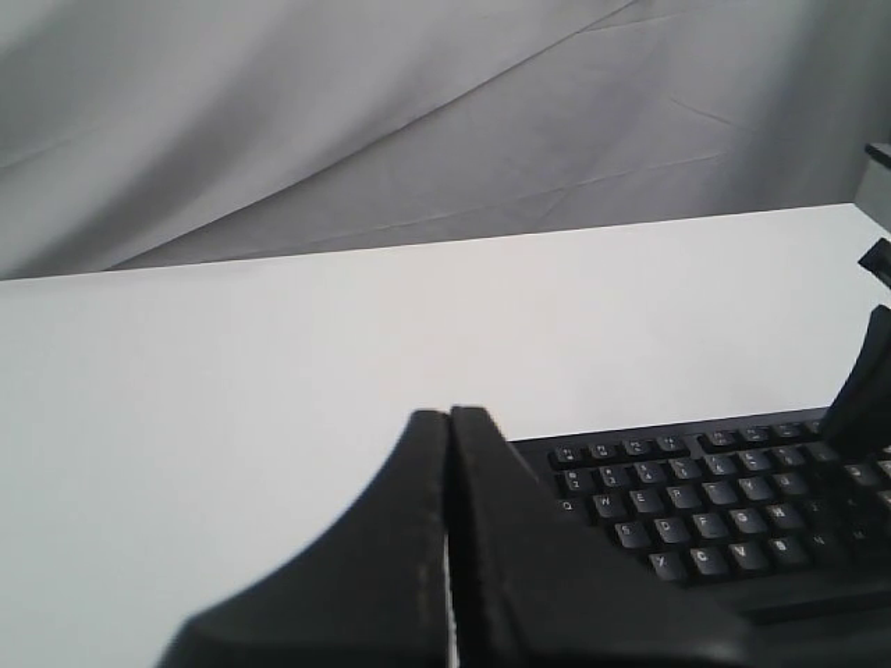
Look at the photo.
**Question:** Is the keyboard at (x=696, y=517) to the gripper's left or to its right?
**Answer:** right

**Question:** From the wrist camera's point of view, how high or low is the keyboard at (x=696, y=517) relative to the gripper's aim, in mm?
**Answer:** down: 141

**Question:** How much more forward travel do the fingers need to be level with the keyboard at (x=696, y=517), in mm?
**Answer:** 174

